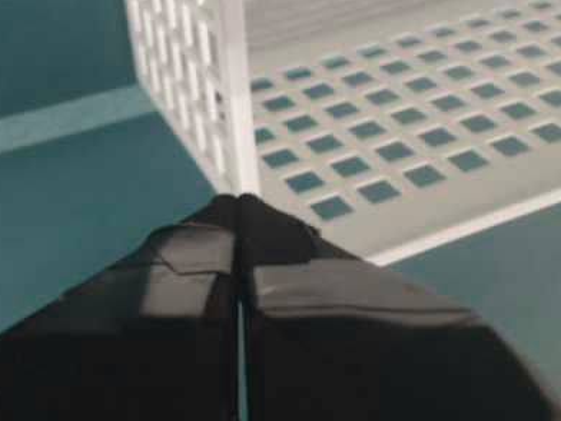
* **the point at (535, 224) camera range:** 46.2 cm.
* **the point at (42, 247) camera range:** 33.7 cm.
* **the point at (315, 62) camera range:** 32.9 cm.
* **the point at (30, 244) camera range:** 33.4 cm.
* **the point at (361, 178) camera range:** 26.4 cm.
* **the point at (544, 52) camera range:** 32.7 cm.
